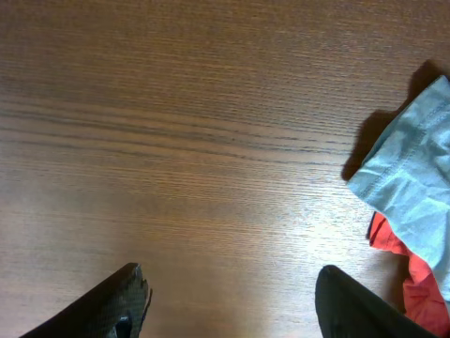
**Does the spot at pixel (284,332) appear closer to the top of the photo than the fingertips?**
no

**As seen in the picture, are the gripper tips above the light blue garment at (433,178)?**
no

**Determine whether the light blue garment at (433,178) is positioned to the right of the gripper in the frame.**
yes

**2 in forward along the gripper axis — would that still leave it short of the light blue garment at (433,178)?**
yes

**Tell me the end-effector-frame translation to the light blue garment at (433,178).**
right: 5.6 in, then down: 0.9 in, then forward: 4.7 in

